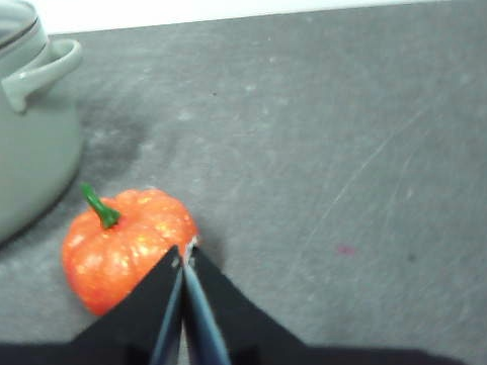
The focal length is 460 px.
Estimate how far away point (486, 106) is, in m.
0.398
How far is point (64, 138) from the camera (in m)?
0.358
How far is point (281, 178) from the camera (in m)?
0.363
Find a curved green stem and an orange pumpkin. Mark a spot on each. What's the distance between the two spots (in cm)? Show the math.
Curved green stem: at (107, 214), depth ≈ 26.3 cm
Orange pumpkin: at (116, 241), depth ≈ 25.4 cm
Difference in the image plane ≈ 1.5 cm
Depth difference = 26.3 - 25.4 = 0.9 cm
Total distance = sqrt(difference in the image plane^2 + depth difference^2) = sqrt(1.5^2 + 0.9^2) = 1.7 cm
